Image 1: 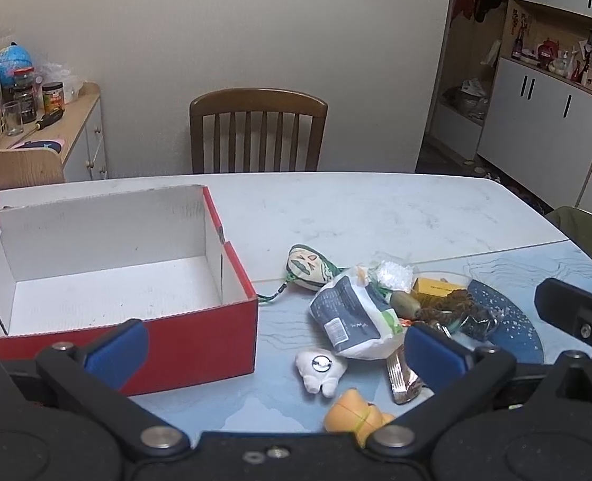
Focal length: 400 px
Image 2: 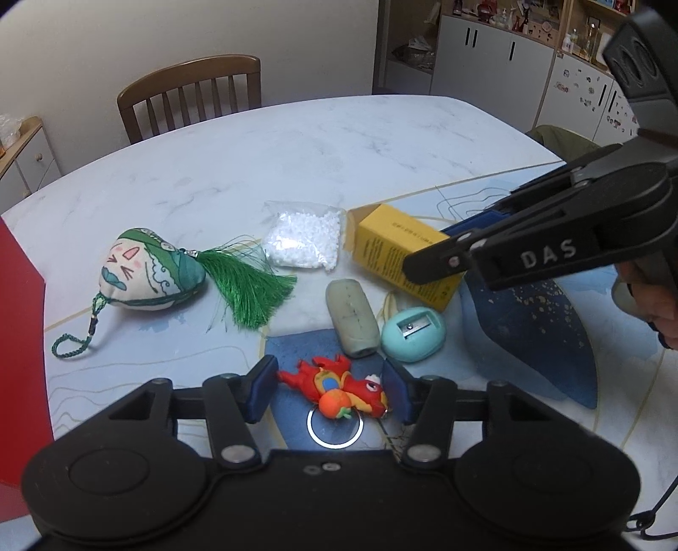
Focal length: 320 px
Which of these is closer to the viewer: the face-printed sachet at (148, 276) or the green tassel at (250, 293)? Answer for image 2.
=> the face-printed sachet
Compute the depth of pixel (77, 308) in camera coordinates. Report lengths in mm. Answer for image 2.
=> 191 mm
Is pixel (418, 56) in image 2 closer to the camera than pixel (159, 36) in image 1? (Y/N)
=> N
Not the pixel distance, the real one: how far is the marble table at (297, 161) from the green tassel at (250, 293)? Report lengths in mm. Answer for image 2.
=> 183 mm
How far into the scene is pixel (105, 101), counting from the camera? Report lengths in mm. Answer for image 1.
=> 1130 mm
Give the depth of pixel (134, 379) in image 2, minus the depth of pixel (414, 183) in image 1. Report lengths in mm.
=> -633 mm
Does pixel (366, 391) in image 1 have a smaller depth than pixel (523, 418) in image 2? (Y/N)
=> N
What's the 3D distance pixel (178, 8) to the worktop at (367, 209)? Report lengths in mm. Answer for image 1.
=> 901 mm
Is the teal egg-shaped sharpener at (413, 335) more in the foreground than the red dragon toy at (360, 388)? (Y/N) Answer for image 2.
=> N
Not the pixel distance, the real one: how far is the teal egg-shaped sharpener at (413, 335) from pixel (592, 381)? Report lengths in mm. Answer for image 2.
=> 152 mm
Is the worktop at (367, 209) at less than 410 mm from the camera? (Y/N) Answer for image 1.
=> N
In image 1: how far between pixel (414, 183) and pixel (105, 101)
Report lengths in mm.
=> 990 mm
